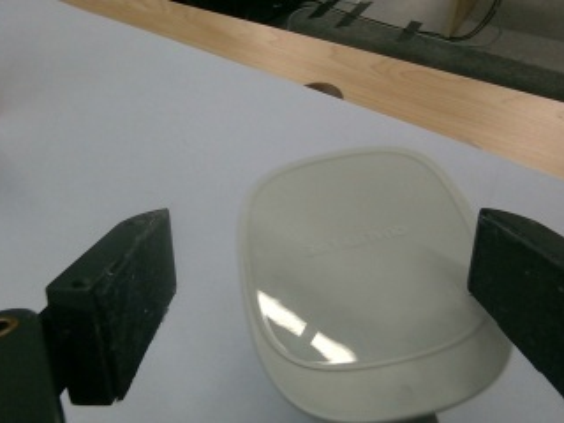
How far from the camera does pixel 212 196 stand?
0.928ft

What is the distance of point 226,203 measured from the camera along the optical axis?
27.7cm

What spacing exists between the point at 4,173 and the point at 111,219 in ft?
0.41

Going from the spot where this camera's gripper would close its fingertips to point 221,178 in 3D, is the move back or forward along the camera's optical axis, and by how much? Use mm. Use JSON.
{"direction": "forward", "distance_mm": 179}

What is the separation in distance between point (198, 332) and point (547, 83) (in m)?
1.43

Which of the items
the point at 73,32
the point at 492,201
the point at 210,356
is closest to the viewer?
the point at 210,356

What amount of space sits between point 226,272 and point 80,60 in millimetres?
315

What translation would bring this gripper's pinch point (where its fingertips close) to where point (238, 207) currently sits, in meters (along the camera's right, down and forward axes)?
(-0.042, -0.010, 0.162)

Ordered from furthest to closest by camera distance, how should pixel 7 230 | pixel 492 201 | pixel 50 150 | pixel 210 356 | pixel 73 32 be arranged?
pixel 73 32 → pixel 50 150 → pixel 7 230 → pixel 492 201 → pixel 210 356

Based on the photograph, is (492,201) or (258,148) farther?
(258,148)

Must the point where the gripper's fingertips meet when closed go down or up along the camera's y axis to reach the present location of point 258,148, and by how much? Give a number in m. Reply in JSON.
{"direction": "up", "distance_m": 0.056}

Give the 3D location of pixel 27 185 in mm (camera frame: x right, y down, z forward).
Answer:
(-208, -21, 317)

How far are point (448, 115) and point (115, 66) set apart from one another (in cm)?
32.9

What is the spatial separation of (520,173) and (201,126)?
0.808 ft

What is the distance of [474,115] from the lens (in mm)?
317

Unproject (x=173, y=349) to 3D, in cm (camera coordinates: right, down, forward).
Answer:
(-6.3, 8.0, 22.4)

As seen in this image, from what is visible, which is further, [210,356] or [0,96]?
[0,96]

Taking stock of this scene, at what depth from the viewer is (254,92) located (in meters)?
0.34

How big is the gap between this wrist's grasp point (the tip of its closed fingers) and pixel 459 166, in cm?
19.4

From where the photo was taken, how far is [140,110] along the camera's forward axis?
0.35 meters

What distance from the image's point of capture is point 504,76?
4.135 ft

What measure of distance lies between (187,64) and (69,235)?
0.658ft

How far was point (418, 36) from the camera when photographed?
1451mm

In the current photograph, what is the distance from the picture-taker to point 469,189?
25.3cm

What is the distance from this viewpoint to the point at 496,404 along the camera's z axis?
0.18 metres

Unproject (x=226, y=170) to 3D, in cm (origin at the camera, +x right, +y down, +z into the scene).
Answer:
(-4.2, -3.2, 29.6)
